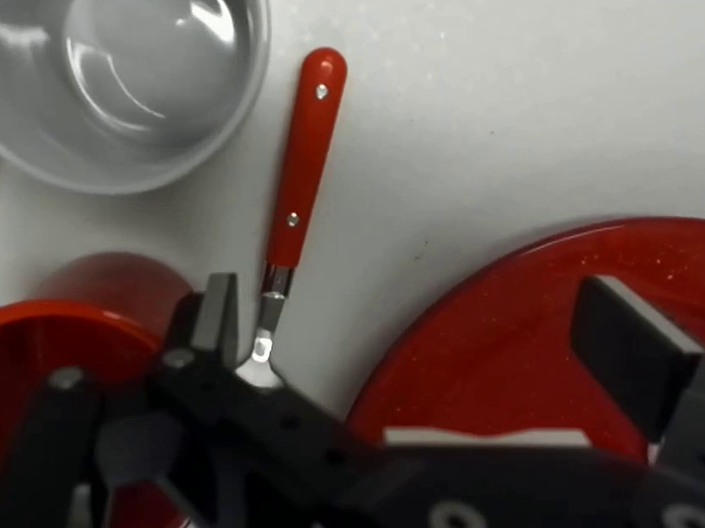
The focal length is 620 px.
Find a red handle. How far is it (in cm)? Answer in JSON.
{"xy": [321, 87], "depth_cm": 23.7}
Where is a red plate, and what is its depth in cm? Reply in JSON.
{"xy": [482, 375], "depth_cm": 26.9}
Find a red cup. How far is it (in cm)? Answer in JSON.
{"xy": [111, 285], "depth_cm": 21.0}
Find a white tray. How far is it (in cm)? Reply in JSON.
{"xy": [583, 87], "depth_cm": 25.0}
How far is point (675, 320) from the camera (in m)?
0.262
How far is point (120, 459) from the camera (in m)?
0.111
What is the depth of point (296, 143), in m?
0.243
